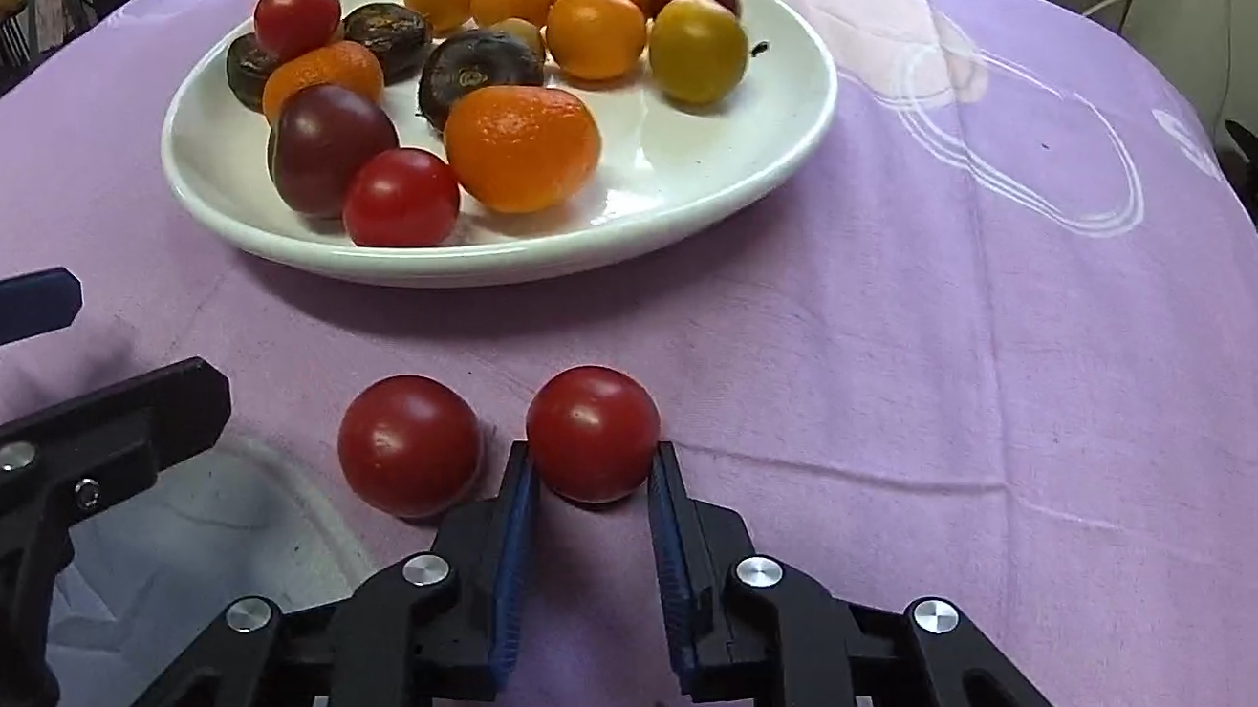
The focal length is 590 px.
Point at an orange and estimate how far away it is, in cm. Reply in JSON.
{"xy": [524, 150], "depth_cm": 14.4}
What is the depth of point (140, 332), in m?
0.150
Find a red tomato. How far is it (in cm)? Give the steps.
Position in the image: (593, 426)
Edges: (572, 500), (609, 369)
Span in pixels = sqrt((609 - 572)^2 + (500 - 369)^2) = 136 px
True span: about 2.8 cm
Distance = focal length * true span / span in pixels = 590 * 2.8 / 136 = 12.1 cm
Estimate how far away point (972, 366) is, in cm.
14.6
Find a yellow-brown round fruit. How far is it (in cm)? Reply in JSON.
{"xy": [699, 46], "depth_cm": 19.1}
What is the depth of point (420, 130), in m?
0.202
